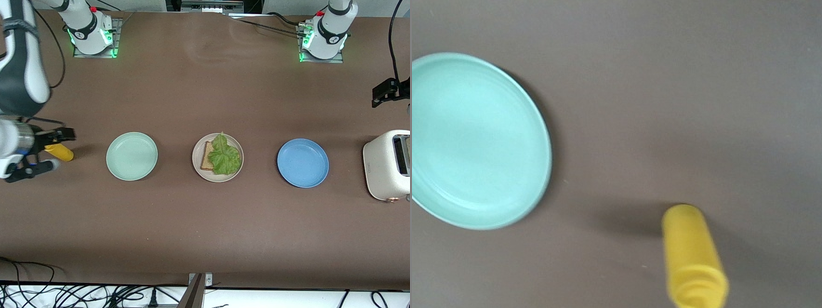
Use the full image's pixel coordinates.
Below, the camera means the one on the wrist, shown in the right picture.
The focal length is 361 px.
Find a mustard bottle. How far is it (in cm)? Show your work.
Pixel: (692, 260)
Edge pixels: (666, 283), (727, 278)
Size in pixels = √((727 - 666)² + (283 - 278)²) = 61 px
Actual size ≈ 5.2 cm
Distance from the camera = focal length · actual size / size in pixels = 361 · 5.2 / 61 = 30.8 cm
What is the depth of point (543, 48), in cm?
36.9
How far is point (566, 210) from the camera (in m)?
0.44
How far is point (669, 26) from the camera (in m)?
0.34
